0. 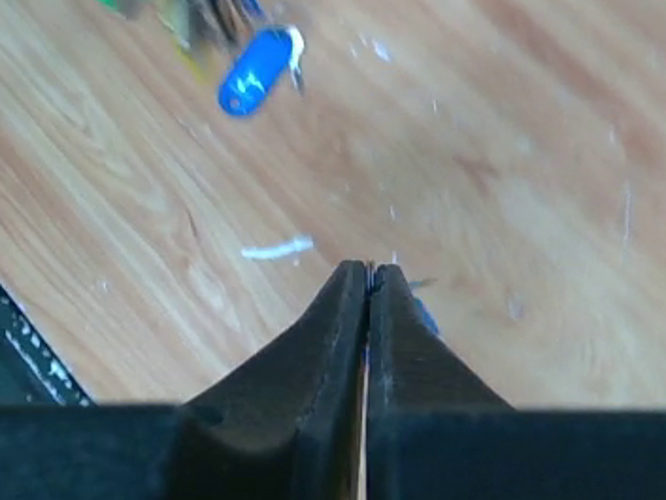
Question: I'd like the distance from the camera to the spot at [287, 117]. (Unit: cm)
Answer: 35.5 centimeters

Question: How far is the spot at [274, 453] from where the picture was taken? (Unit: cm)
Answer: 4.4 centimeters

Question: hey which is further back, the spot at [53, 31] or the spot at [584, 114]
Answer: the spot at [53, 31]

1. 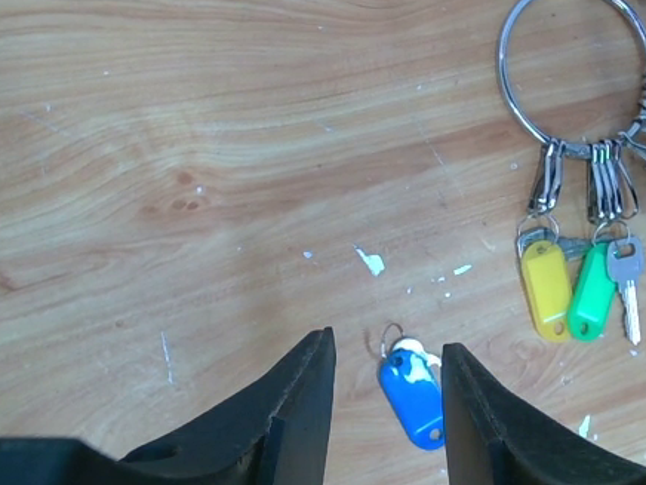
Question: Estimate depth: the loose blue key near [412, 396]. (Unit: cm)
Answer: 25.0 centimeters

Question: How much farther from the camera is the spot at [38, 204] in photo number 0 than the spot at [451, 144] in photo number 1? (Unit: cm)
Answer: 11.6 centimeters

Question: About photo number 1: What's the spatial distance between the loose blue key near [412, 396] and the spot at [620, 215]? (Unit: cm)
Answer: 13.4 centimeters

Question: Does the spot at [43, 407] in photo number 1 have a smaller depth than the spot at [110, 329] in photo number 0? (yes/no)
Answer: yes

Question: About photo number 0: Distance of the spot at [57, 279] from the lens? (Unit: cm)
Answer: 36.9 centimeters

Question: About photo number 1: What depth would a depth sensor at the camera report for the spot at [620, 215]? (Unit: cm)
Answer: 26.8 centimeters

